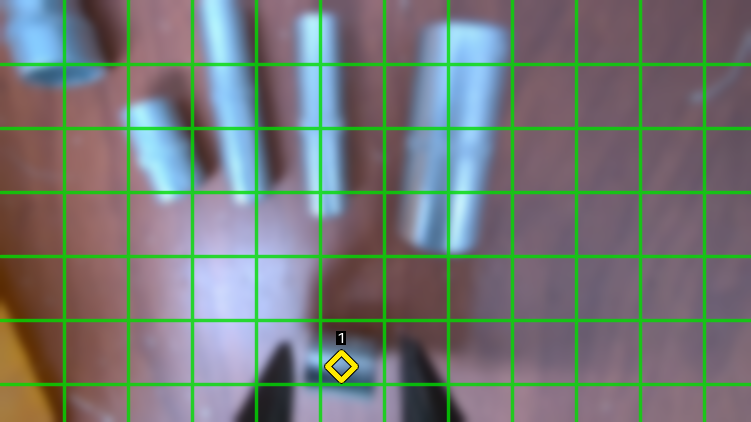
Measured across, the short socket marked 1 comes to two centimetres.
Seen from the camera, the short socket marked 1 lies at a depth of ten centimetres.
